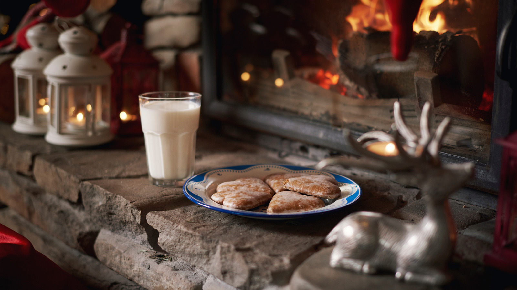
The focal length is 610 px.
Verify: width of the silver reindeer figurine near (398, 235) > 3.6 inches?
Yes.
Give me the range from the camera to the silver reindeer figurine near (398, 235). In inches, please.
Roughly 26 inches from the viewpoint.
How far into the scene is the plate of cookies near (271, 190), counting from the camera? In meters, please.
It's about 0.88 meters away.
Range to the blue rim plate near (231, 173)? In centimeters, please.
95 centimeters.
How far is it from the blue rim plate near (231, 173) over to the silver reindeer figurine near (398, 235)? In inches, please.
Around 14 inches, point to point.
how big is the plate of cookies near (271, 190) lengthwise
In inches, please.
around 10 inches
